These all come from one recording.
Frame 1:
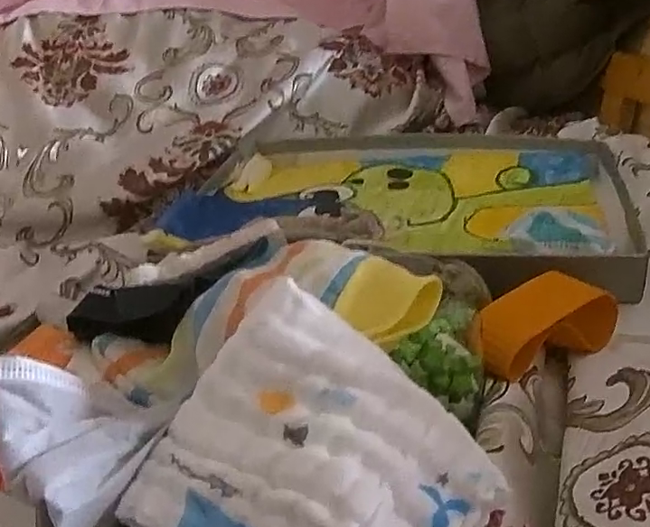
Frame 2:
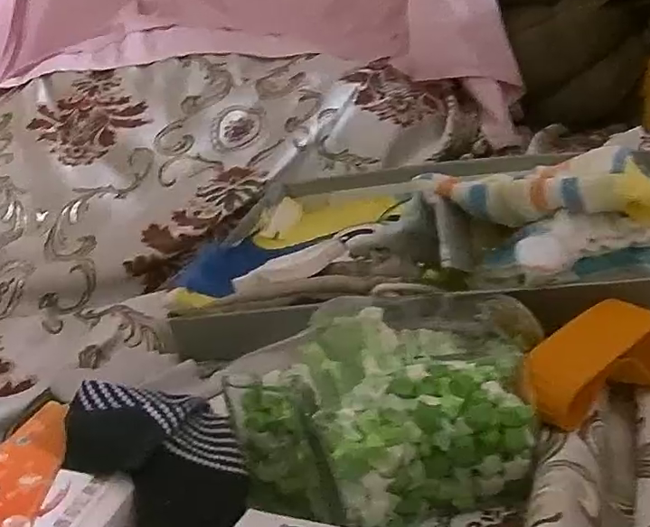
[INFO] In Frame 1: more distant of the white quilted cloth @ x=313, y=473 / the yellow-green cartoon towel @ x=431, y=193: the yellow-green cartoon towel
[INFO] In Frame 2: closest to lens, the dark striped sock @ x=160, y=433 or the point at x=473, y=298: the dark striped sock @ x=160, y=433
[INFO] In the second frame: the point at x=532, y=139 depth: 80.4 centimetres
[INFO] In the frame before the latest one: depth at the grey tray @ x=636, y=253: 43.4 centimetres
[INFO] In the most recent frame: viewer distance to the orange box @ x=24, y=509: 25.4 centimetres
